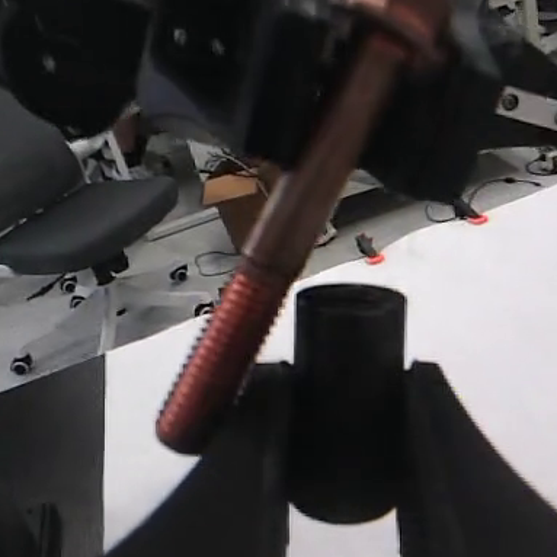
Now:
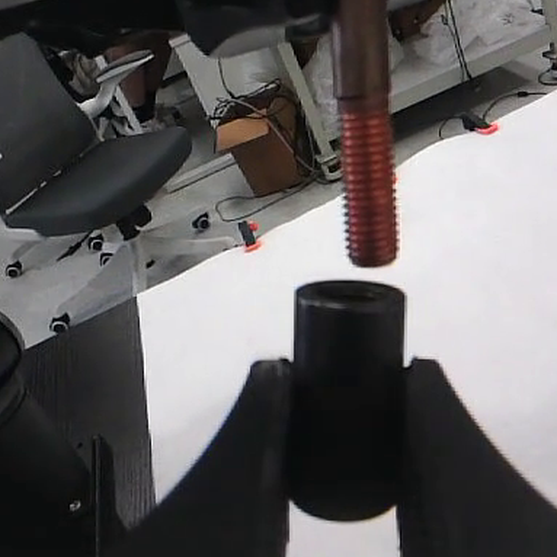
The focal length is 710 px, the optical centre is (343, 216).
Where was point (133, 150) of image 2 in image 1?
[118, 195]
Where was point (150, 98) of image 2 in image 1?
[141, 144]
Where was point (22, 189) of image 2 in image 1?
[1, 224]
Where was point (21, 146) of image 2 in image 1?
[5, 180]
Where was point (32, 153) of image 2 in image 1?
[16, 189]
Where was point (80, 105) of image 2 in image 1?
[71, 145]
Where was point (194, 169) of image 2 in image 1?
[178, 219]
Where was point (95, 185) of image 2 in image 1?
[75, 227]
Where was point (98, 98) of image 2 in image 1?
[89, 139]
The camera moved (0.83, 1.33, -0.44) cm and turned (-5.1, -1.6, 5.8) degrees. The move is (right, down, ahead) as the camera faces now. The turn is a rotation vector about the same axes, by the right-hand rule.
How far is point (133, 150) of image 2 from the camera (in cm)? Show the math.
In image 1: (118, 195)
Lens distortion: small
Without the rotation = (118, 195) rotated by (5.1, 1.6, -5.8) degrees = (134, 154)
Disparity in y = 154 - 150 = 4 px, too small to triangulate
Depth by eye ≈ 218.9 cm
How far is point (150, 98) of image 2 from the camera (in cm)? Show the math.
In image 1: (141, 144)
Lens distortion: small
Without the rotation = (141, 144) rotated by (5.1, 1.6, -5.8) degrees = (151, 100)
Disparity in y = 100 - 98 = 2 px, too small to triangulate
Depth by eye ≈ 325.5 cm
